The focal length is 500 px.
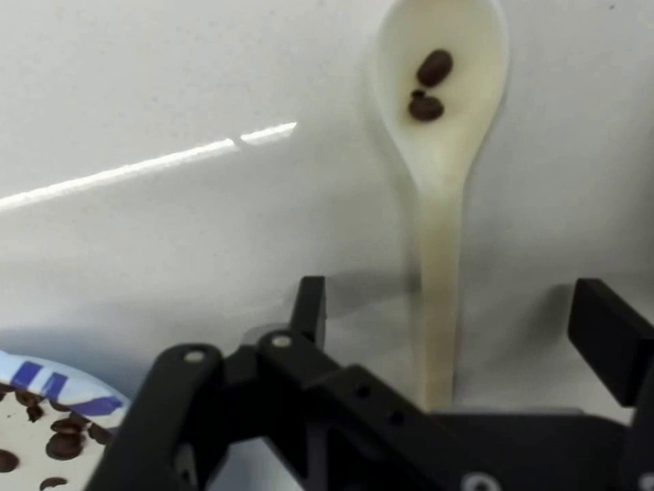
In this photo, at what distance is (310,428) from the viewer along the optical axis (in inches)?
3.89

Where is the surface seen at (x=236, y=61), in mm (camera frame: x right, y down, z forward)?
(-25, -51, 139)

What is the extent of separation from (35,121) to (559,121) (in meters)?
0.15

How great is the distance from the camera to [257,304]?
0.17m

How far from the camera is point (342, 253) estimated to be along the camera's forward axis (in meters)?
0.16

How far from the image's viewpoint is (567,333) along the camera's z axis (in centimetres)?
17.1

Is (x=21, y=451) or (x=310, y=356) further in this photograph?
(x=21, y=451)

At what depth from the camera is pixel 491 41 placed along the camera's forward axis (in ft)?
0.43

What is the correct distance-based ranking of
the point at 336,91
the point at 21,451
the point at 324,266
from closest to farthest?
the point at 336,91, the point at 324,266, the point at 21,451

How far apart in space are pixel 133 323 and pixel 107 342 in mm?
12

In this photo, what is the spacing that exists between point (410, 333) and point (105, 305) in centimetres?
10.2

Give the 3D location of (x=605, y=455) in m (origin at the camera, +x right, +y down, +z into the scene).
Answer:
(0.047, 0.036, 0.082)

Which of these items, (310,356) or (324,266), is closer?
(310,356)

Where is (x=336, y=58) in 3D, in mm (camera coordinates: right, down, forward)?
(3, -52, 138)

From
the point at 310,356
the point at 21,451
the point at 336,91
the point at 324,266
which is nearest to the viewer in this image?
the point at 310,356

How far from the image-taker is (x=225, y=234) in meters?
0.16

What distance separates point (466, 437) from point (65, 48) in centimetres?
13.9

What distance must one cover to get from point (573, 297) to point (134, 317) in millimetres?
143

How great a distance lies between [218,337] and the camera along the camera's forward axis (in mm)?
172

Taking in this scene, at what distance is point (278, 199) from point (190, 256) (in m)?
0.03

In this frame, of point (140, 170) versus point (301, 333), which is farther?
point (140, 170)

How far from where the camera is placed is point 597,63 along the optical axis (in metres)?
0.14

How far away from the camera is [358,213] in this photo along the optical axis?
0.509 feet
